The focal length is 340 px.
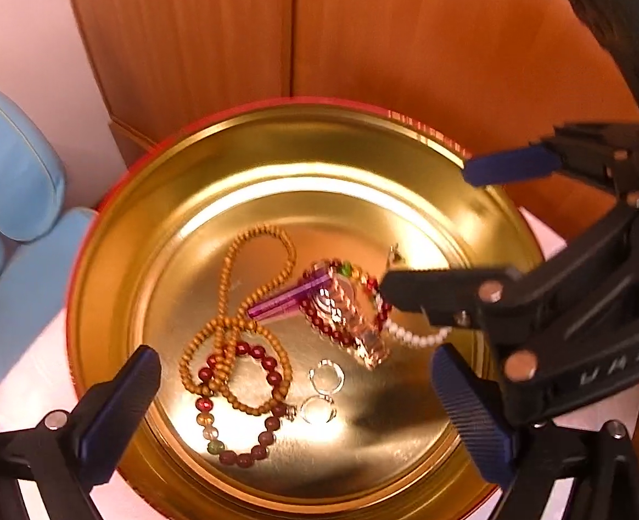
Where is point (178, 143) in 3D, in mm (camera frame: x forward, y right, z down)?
(194, -90, -75)

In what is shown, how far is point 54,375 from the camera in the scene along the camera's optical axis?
0.600ft

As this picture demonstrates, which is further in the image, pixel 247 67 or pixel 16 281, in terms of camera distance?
pixel 16 281

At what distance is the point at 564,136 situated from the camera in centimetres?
12.9

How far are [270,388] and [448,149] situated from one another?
0.645 ft

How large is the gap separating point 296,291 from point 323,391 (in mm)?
69

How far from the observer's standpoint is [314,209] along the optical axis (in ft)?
0.878

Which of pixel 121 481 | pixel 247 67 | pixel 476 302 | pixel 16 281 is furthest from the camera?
pixel 16 281

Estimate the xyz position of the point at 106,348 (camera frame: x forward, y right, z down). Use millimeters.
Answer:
(159, -120, 51)

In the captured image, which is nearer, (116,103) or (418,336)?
(418,336)

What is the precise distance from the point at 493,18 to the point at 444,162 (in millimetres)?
182

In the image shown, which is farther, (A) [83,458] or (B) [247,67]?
(B) [247,67]

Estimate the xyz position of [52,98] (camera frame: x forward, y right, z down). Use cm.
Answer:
(66.1, -76.4, -47.2)

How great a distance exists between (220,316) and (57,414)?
0.155 meters

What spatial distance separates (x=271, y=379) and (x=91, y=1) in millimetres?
892

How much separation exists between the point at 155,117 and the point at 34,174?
34.6 centimetres

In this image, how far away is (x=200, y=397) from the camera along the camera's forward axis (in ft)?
0.620

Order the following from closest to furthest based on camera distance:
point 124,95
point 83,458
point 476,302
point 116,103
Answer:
point 83,458, point 476,302, point 124,95, point 116,103

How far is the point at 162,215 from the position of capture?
0.721 feet

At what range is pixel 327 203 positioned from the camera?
270 mm

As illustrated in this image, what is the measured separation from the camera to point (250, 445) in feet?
0.590

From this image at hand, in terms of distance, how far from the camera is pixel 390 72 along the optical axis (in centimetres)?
35.1

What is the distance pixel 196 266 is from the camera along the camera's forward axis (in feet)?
0.768
